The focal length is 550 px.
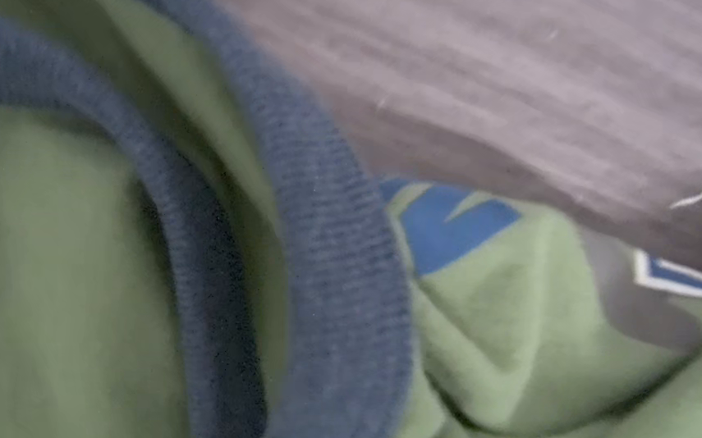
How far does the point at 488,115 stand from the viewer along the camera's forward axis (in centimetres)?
12.0

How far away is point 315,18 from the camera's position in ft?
0.35

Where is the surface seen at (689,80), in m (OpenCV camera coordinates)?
(0.066, -0.025, 0.136)

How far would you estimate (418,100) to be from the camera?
11.5cm

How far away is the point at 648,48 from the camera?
132 mm

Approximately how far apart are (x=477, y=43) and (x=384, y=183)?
0.03 m

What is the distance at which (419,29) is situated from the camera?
0.374 feet

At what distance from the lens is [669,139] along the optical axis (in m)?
0.14

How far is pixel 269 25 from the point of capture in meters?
0.10

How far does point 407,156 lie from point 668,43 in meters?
0.06

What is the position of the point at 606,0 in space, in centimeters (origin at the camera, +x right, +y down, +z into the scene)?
(4.7, -3.9, 12.8)

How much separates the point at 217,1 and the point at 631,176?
0.297 ft

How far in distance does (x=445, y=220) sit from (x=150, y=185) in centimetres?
5.9

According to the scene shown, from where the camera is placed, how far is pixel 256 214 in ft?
0.34

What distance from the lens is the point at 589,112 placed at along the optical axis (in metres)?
0.13

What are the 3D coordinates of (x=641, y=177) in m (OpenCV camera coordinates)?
(0.057, -0.007, 0.133)
